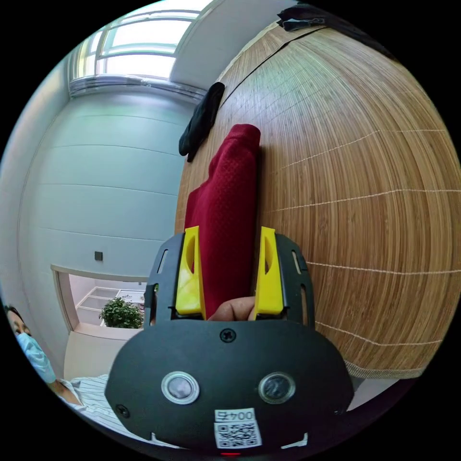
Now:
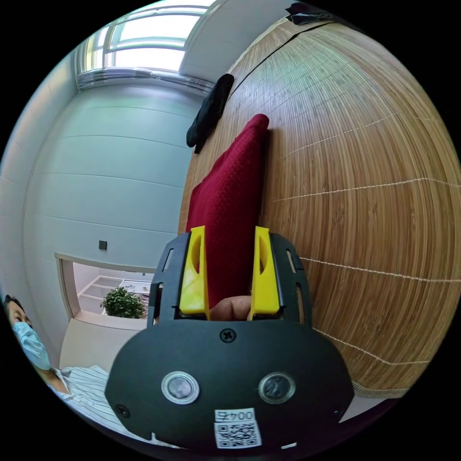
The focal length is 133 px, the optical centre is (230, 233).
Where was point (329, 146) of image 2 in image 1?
[315, 162]
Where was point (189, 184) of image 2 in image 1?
[184, 192]
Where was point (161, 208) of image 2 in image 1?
[156, 216]
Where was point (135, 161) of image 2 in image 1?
[128, 170]
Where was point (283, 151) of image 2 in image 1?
[275, 166]
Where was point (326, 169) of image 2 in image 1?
[312, 184]
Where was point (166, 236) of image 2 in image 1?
[161, 244]
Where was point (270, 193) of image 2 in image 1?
[264, 204]
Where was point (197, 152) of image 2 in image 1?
[189, 161]
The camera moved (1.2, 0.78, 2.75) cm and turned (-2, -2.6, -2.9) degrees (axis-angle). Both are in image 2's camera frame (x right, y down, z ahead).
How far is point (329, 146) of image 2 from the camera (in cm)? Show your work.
In image 1: (315, 162)
Lens distortion: too large to triangulate
Depth ~ 11.7 cm
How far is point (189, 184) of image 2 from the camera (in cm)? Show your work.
In image 1: (184, 192)
Lens distortion: small
Corrected for the turn = (184, 192) rotated by (2, 2.6, 2.9) degrees = (192, 185)
Shift in x = 192 - 189 = 3 px, too small to triangulate
Depth ~ 92.1 cm
